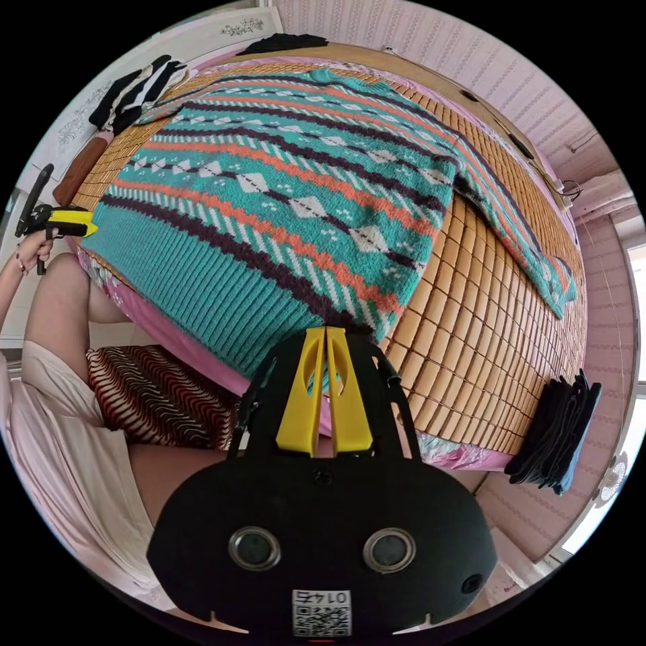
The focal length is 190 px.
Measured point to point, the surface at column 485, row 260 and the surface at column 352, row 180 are 24.7cm apart.
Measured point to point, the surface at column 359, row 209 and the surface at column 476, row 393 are 31.8cm apart.
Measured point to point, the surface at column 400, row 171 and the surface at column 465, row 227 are 14.1cm apart.
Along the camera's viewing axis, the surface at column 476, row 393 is 23.1cm out.
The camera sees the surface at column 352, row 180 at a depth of 20.4cm.
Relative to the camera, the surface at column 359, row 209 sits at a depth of 20.5cm.
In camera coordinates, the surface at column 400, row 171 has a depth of 20.1cm.
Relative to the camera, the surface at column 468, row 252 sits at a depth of 23.1cm.
